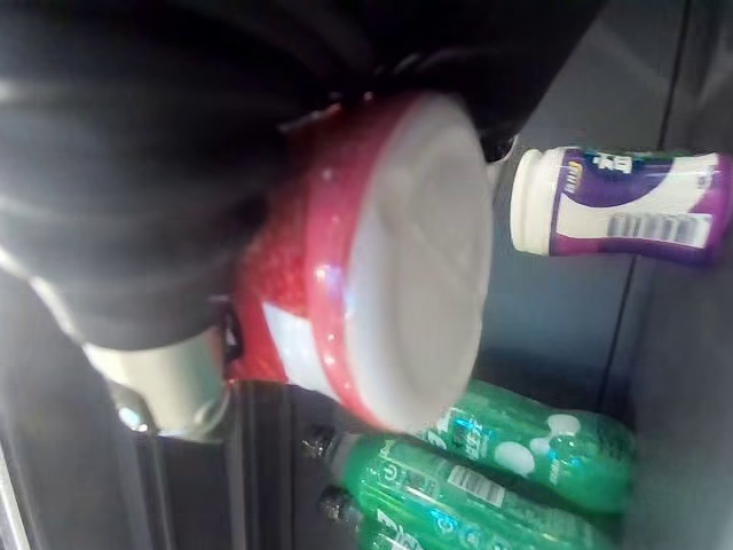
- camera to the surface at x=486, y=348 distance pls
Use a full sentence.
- The surface at x=486, y=348 lies at roughly 33.7 centimetres from the camera.
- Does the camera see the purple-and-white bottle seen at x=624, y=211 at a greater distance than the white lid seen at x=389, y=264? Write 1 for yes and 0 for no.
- 1
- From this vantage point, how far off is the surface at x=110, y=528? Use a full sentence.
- From the viewpoint of this photo, the surface at x=110, y=528 is 34.9 centimetres away.
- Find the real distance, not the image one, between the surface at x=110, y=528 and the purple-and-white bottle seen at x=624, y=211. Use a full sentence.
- From the surface at x=110, y=528 to the purple-and-white bottle seen at x=624, y=211 it is 50.8 centimetres.
